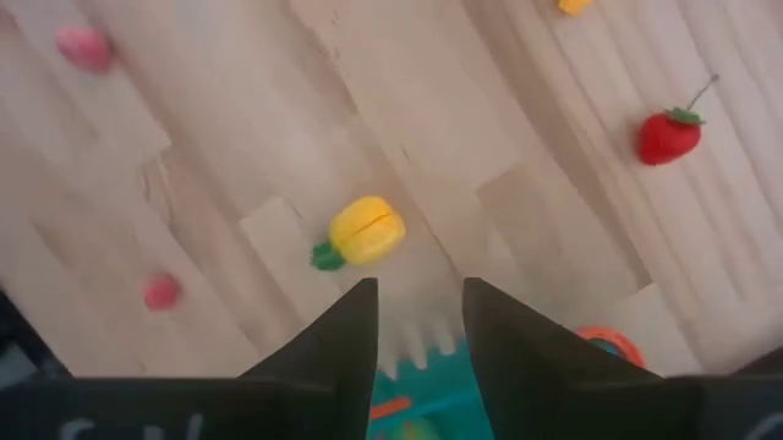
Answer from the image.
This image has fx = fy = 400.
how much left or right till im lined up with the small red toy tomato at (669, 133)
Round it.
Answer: Right by 20 cm
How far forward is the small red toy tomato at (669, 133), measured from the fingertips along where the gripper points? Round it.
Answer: Around 20 cm
